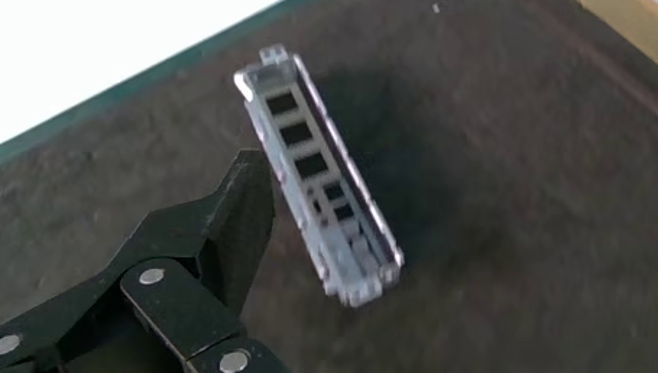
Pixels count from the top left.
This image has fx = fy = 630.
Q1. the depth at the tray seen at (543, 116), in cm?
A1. 33 centimeters.

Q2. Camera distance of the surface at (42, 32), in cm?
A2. 41 centimeters.

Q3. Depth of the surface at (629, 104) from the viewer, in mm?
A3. 336 millimeters.

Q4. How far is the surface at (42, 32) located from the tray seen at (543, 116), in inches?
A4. 12 inches.

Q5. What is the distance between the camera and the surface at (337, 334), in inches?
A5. 11 inches.

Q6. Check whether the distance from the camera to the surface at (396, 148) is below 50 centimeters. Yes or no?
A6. Yes.

